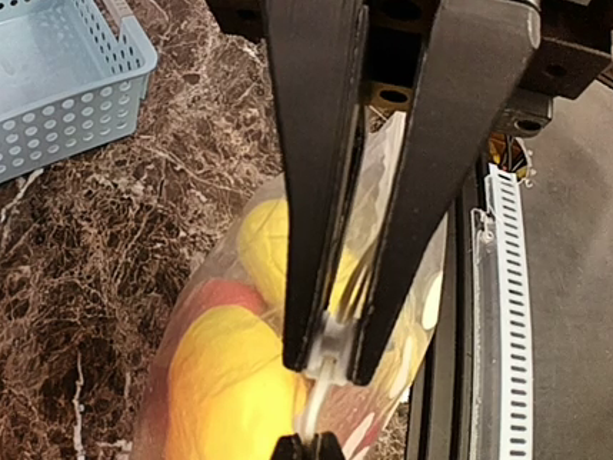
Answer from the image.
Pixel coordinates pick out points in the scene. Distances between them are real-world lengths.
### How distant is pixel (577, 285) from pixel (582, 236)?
7.1cm

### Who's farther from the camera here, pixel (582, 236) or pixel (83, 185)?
pixel (582, 236)

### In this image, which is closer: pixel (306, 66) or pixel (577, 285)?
pixel (306, 66)

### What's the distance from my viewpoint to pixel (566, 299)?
45.9cm

